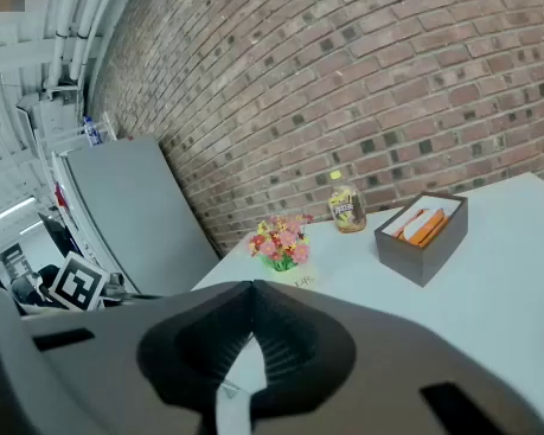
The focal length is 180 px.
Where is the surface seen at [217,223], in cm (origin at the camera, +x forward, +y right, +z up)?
(107.1, -33.3, -4.0)

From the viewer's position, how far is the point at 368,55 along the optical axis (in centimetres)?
38.1

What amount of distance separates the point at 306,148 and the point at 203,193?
659 millimetres

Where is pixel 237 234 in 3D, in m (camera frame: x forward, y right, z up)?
(1.032, -0.199, -0.099)

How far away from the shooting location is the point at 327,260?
1.709 ft

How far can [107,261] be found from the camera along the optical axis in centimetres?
62.8

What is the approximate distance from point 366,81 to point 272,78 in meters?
0.325

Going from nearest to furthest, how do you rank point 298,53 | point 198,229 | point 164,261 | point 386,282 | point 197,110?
point 386,282 → point 298,53 → point 197,110 → point 164,261 → point 198,229

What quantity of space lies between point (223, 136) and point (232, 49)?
14.89 inches

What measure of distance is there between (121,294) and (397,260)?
1.652ft

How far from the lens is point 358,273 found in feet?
1.394

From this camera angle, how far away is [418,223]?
0.352 meters

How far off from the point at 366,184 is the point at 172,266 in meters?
0.999

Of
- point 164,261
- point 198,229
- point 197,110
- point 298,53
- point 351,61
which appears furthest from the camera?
point 198,229

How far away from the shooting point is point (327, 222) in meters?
0.717

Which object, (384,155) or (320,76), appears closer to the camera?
(320,76)

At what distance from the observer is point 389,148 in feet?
1.663

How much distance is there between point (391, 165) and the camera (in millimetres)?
529

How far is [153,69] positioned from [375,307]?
1.395 metres

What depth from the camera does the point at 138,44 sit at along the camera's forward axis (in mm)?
626

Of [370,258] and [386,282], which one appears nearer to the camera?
[386,282]

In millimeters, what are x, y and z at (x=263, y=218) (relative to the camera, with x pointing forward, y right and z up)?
(884, -41, -6)

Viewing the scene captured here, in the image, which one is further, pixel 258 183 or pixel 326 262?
pixel 258 183
